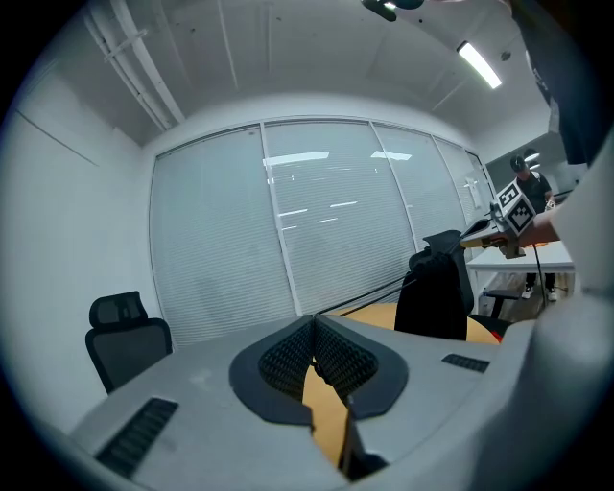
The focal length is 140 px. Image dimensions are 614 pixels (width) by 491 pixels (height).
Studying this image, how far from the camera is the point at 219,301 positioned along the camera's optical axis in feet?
2.769

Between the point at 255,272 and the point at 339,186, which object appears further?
the point at 339,186

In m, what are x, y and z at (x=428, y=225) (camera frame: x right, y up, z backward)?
(1.104, 0.176, -1.092)

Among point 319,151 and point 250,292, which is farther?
point 319,151

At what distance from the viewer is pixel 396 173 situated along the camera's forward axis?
43.18 inches

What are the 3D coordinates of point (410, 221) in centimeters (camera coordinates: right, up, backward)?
(86.7, 20.4, -106.6)

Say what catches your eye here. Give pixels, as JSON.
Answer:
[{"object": "string", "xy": [369, 293]}, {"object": "hanging bag", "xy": [432, 295]}]

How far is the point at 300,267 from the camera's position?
0.936 meters

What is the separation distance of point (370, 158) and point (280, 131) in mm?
794

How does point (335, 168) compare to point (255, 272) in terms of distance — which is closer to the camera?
point (255, 272)

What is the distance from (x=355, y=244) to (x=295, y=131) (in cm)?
103.7

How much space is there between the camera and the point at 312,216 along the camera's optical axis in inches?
38.32

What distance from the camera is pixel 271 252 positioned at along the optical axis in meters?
0.922

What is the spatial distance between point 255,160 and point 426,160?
173.3 centimetres

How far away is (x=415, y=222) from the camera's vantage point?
1.072 metres

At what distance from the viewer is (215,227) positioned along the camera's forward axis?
2.896 ft

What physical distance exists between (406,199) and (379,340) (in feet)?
4.518

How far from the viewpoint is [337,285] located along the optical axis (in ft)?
3.127
